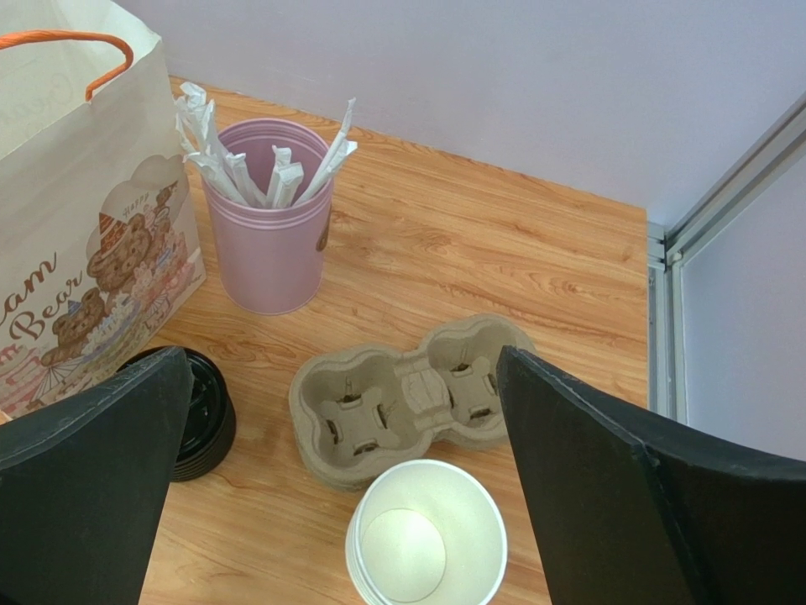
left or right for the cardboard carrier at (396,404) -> right
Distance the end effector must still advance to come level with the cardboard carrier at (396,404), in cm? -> ~13.5 centimetres
